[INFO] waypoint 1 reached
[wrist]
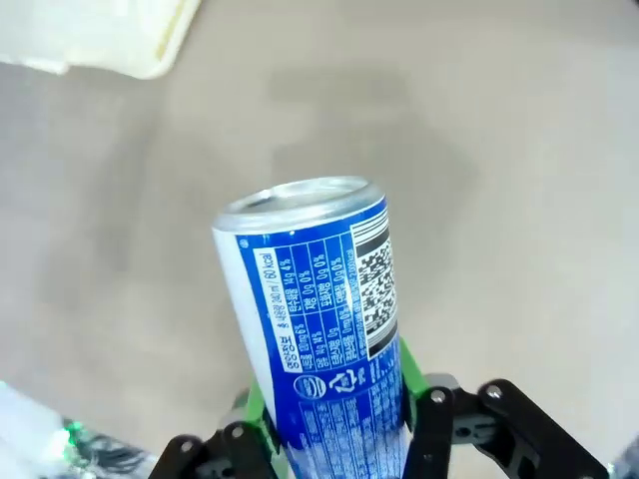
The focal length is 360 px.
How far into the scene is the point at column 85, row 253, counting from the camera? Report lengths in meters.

0.228 metres.

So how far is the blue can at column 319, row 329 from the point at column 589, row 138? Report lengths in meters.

0.221 metres

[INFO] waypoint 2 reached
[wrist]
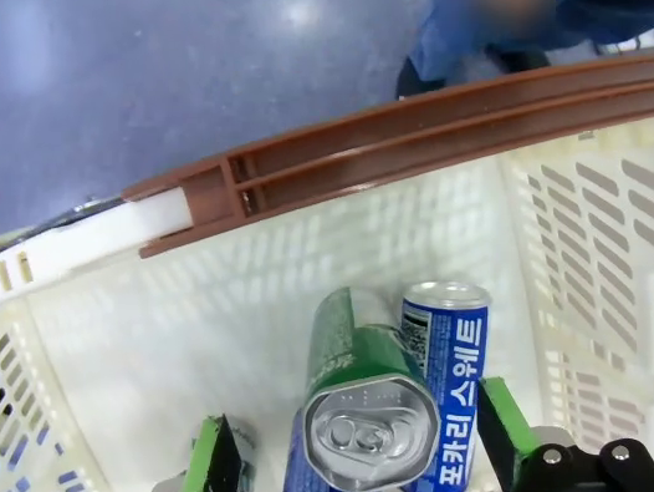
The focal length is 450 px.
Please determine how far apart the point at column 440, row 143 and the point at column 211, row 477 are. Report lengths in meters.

They're about 0.096 metres apart.

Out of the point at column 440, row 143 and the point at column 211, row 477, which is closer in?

Going with the point at column 440, row 143.

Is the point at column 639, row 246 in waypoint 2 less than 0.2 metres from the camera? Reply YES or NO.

YES

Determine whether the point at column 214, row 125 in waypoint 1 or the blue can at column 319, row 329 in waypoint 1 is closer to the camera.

The blue can at column 319, row 329 in waypoint 1 is closest.

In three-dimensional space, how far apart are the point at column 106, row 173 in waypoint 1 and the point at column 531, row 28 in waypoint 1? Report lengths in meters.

Around 0.280 metres, point to point.

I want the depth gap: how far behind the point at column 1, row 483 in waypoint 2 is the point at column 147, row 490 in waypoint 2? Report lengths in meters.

0.098 metres, approximately.

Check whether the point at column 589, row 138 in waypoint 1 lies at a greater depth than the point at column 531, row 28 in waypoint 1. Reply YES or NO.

YES

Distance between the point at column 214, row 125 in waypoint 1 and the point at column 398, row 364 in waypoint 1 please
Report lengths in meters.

Approximately 0.167 metres.

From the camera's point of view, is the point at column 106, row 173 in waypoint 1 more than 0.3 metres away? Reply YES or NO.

NO

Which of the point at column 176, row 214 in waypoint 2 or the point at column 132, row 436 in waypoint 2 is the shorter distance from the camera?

The point at column 176, row 214 in waypoint 2 is the nearer one.

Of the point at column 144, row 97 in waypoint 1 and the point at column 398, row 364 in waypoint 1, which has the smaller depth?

Going with the point at column 398, row 364 in waypoint 1.

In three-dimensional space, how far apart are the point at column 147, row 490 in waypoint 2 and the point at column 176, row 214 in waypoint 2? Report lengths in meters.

0.317 metres

